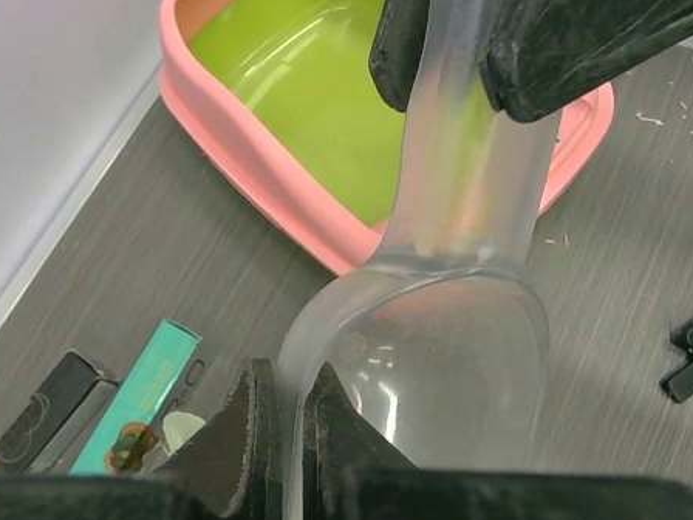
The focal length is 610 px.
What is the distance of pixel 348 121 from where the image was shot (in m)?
0.623

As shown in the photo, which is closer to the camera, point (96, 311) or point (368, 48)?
point (96, 311)

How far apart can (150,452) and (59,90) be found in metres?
0.366

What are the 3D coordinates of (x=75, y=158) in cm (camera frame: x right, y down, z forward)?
(-29.3, -11.0, 64.2)

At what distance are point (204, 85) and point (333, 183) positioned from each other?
16.4 cm

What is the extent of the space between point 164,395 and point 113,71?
368 millimetres

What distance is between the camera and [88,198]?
0.626 meters

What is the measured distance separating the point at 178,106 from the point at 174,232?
0.406ft

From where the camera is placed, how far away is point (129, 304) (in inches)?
22.54

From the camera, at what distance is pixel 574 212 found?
55.9 cm

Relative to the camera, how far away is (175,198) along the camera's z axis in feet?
2.010

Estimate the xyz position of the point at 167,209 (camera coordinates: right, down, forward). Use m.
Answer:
(-0.181, -0.051, 0.609)

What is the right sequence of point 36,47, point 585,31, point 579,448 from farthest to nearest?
point 36,47, point 579,448, point 585,31

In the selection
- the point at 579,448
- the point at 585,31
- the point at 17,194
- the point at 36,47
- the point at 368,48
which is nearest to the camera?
the point at 585,31

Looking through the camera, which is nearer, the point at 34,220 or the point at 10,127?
the point at 10,127

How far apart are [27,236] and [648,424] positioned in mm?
607

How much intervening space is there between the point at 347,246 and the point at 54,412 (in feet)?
0.930

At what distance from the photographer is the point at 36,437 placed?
482 millimetres

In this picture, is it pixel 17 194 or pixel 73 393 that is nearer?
pixel 73 393

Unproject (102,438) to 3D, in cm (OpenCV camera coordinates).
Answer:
(-19.9, 14.6, 47.5)

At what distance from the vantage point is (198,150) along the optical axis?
2.074 feet

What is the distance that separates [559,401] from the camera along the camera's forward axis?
49.6 cm

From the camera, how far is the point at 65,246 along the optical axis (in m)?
0.606
